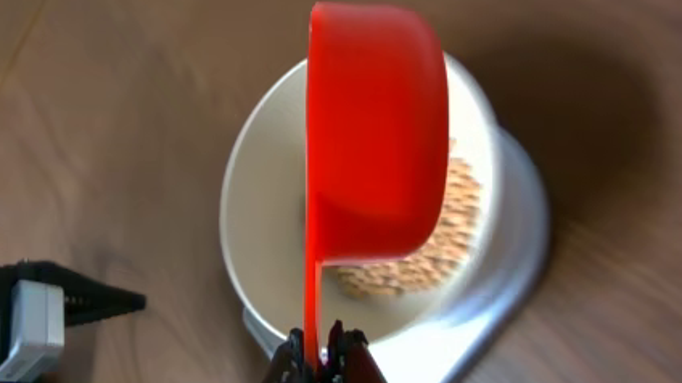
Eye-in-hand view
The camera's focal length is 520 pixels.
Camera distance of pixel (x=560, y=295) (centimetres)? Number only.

29.8

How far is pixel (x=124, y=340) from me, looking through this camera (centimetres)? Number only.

50.0

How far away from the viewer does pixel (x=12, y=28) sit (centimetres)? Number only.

79.8

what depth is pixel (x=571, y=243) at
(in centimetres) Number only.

30.1

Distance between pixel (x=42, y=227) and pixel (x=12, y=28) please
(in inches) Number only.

14.6

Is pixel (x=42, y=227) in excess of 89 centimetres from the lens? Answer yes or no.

no

